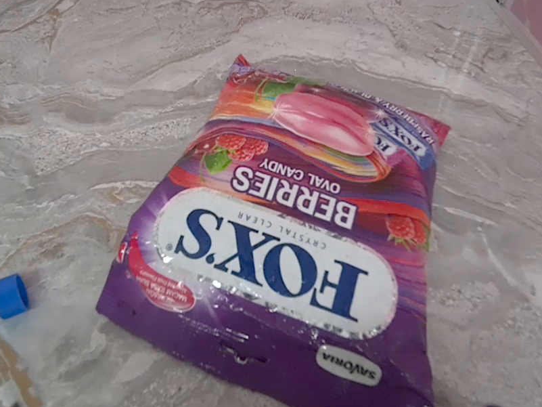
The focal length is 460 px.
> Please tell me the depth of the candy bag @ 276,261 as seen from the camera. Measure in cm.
18.3
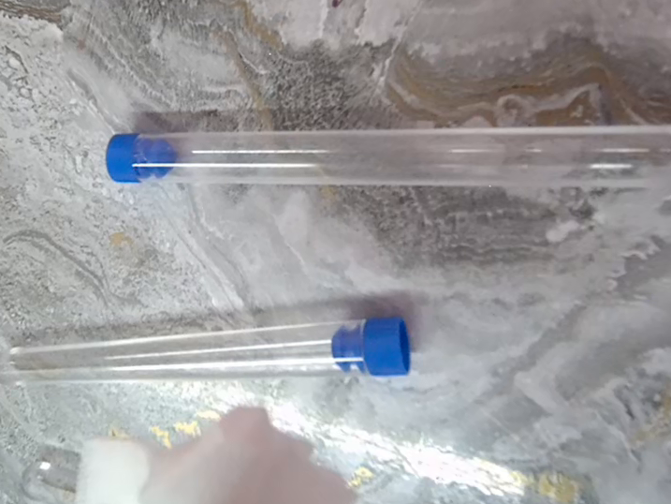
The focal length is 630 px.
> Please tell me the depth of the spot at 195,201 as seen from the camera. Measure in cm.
20.7
